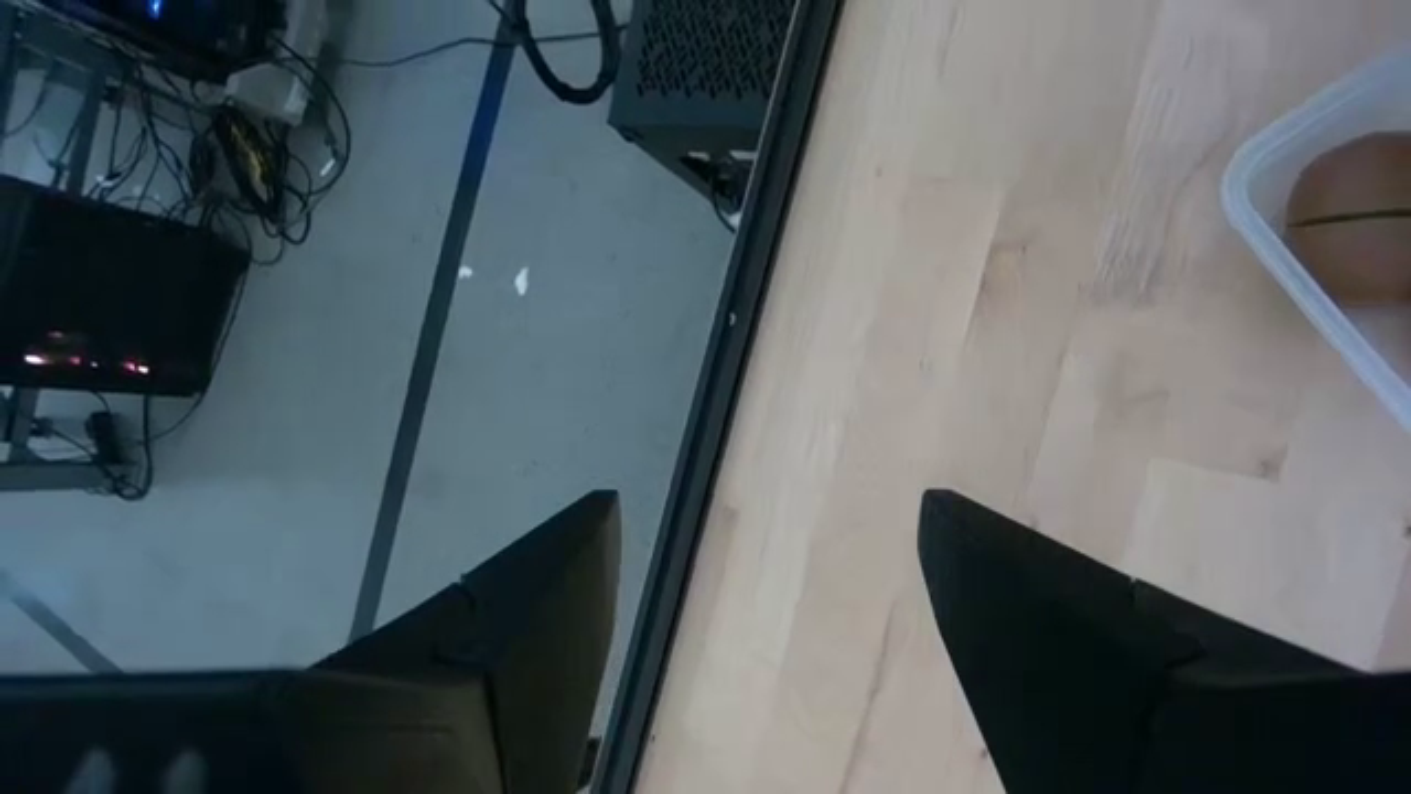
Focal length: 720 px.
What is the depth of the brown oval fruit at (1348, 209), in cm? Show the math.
Actual span: about 6.0 cm
Endpoints: (1348, 144), (1348, 303)
Apparent span = 303 - 144 = 159 px
Distance from the camera = focal length * actual span / apparent span = 720 * 6.0 / 159 = 27.2 cm
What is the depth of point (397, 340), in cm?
168.7
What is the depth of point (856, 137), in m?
0.394
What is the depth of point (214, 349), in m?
1.996
